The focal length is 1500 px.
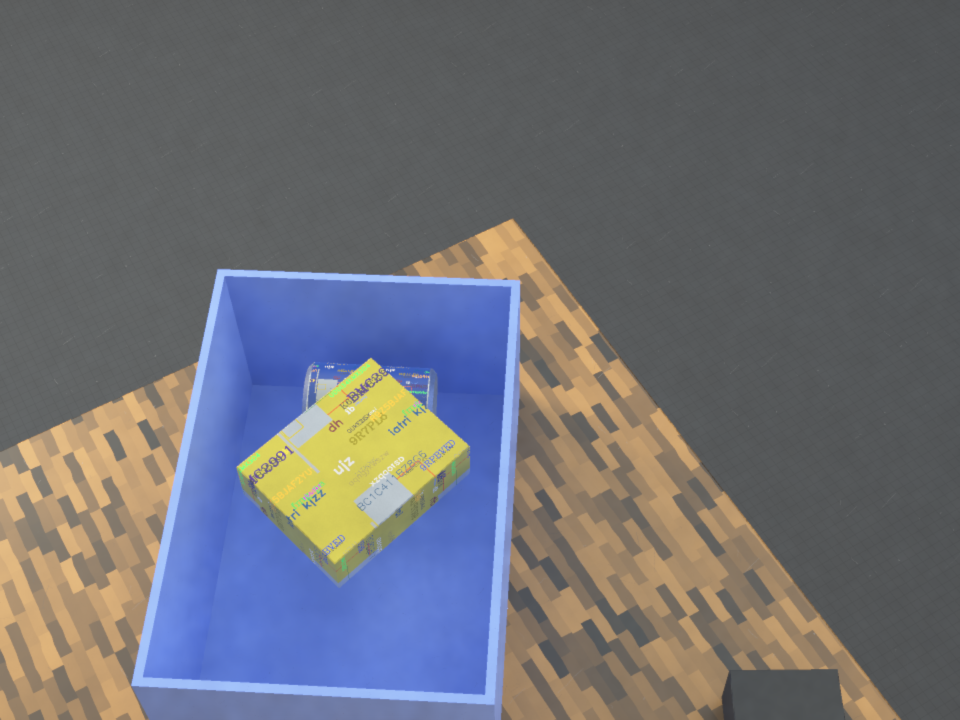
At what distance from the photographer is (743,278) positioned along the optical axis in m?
2.504

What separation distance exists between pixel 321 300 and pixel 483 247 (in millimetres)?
262

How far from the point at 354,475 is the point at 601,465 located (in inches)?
11.33

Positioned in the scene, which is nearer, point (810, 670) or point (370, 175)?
point (810, 670)

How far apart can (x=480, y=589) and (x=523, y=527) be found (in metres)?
0.073

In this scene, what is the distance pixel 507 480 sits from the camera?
1161 mm

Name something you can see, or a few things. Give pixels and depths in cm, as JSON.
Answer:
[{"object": "box", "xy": [354, 471], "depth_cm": 116.8}]

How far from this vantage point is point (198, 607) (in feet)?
4.057

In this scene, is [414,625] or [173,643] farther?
[414,625]

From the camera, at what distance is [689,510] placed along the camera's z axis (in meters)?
1.336

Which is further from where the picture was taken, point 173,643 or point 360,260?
point 360,260

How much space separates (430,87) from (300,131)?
10.14 inches

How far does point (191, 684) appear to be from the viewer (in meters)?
1.070

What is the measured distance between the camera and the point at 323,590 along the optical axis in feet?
4.249

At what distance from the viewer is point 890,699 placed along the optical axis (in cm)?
207.6

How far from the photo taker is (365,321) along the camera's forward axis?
1.325 metres

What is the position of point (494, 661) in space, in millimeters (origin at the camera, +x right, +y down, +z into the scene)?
(10, 217, 1075)

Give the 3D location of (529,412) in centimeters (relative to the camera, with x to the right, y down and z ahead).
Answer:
(4.6, 4.9, 139.9)
